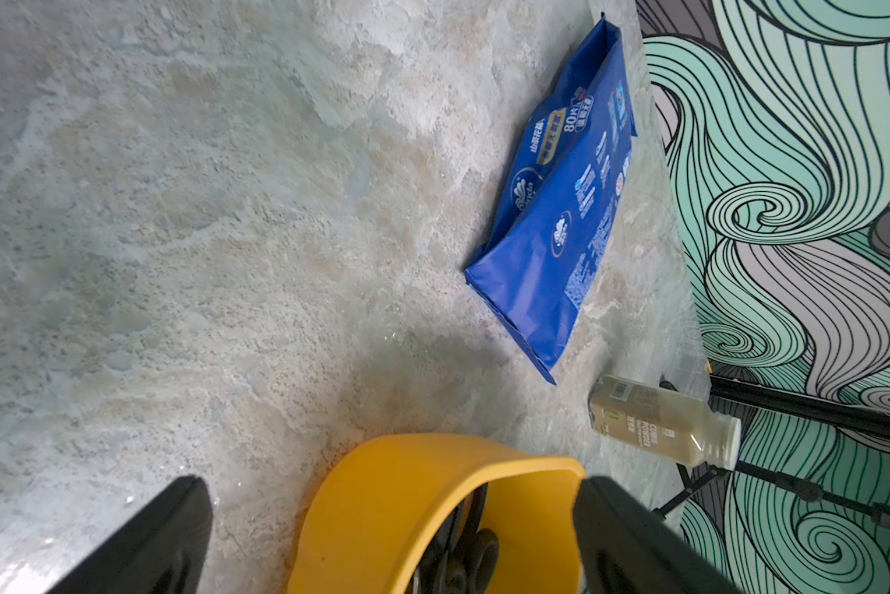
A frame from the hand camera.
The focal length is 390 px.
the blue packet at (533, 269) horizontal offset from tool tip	Right: 8.6 centimetres
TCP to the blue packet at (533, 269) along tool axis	15.1 centimetres
